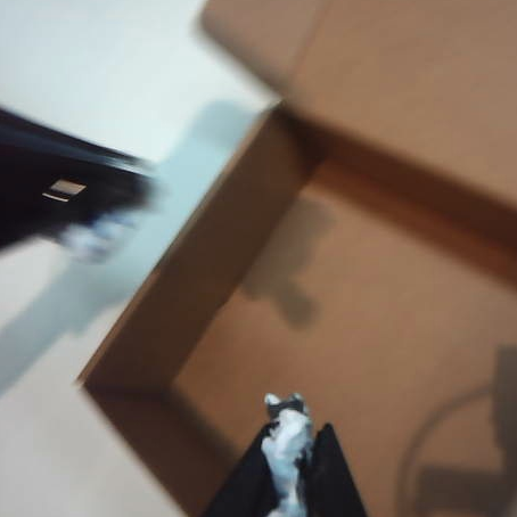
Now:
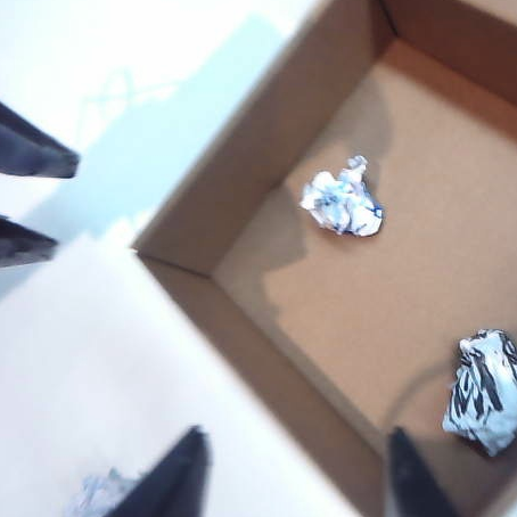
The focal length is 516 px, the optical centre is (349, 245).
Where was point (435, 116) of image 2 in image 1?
[361, 226]
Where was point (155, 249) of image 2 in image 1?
[102, 381]
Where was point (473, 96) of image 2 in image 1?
[392, 206]
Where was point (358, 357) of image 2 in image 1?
hidden
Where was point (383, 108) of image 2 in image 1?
[315, 222]
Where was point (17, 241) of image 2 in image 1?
moved
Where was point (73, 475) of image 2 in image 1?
out of view
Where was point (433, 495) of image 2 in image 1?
on the gripper
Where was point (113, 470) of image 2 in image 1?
out of view
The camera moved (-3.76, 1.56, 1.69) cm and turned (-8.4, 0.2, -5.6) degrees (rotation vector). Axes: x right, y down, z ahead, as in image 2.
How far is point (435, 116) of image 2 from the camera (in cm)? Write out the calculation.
Match in image 1: (361, 226)
Lens distortion: small
Without the rotation = (361, 226) rotated by (8.4, -0.2, 5.6) degrees = (365, 151)
Parallax in x = 365 - 435 = -70 px
Pixels from centre = 365 - 349 = 16 px
Depth = (focal length * move right - pixels from centre * move ahead) / parallax = (516 * (-3.76) - 16 * 1.69) / (-70) = (-1940.16 - 27.04) / (-70) = -1967.2 / (-70) = 28.1 cm
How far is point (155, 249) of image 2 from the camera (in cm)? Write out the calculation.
Match in image 1: (102, 381)
Lens distortion: small
Without the rotation = (102, 381) rotated by (8.4, -0.2, 5.6) degrees = (97, 279)
Parallax in x = 97 - 155 = -58 px
Pixels from centre = 97 - 349 = -252 px
Depth = (focal length * move right - pixels from centre * move ahead) / parallax = (516 * (-3.76) - (-252) * 1.69) / (-58) = (-1940.16 - (-425.88)) / (-58) = -1514.28 / (-58) = 26.1 cm
